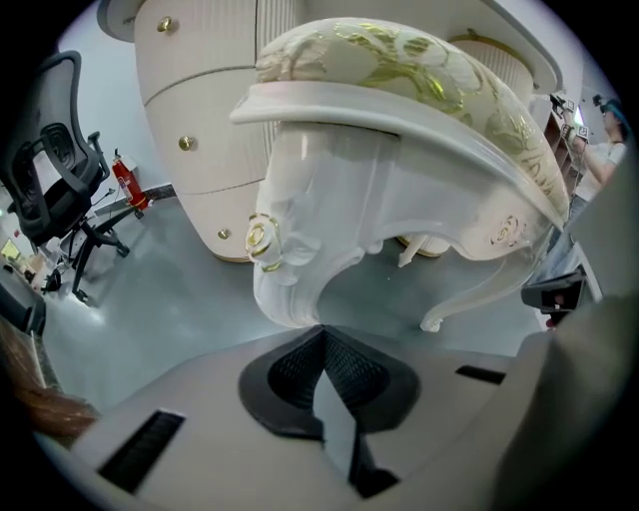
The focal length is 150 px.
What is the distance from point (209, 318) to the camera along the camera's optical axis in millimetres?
351

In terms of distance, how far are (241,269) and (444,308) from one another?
569mm

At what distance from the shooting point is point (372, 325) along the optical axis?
0.359 m

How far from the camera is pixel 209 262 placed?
45.7 centimetres

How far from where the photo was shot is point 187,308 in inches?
14.17

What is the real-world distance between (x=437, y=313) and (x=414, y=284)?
139 millimetres

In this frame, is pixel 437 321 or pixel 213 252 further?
pixel 213 252

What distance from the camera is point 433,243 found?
0.429 m

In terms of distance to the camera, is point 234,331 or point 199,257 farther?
point 199,257

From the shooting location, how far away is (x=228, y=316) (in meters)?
0.359

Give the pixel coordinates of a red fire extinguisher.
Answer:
(126,187)

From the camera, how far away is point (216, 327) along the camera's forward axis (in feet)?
1.112

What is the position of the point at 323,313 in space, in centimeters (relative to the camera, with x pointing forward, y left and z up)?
(38.1, -1.0, -16.0)

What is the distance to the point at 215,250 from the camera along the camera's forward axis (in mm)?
426

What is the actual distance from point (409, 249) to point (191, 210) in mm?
619

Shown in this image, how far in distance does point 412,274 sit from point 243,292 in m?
0.528

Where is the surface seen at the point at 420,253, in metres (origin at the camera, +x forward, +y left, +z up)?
(0.472, -0.353, 0.002)
